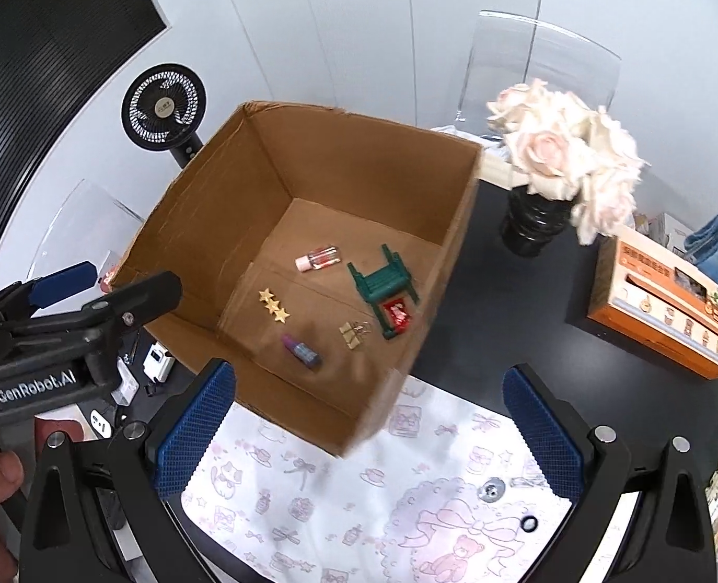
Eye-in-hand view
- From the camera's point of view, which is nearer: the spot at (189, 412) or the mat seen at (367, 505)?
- The spot at (189, 412), it seems.
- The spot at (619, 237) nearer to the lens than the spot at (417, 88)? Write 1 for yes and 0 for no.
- 1
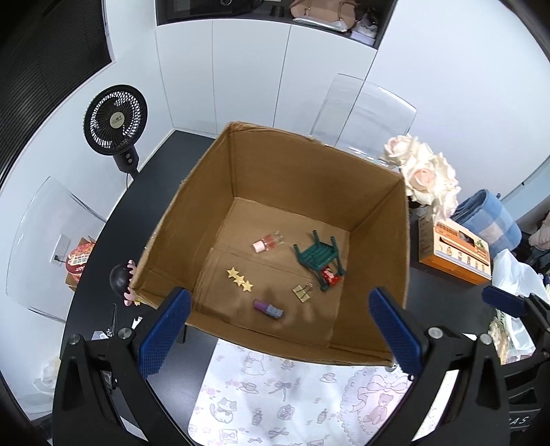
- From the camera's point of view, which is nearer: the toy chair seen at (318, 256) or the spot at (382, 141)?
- The toy chair seen at (318, 256), it seems.
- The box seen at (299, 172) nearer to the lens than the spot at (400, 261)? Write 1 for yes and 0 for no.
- 0
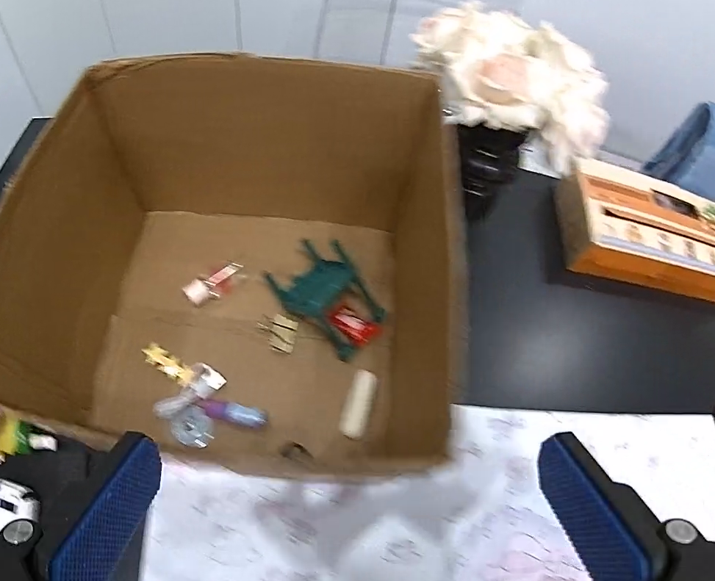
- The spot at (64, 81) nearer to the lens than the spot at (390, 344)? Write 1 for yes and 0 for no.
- 0
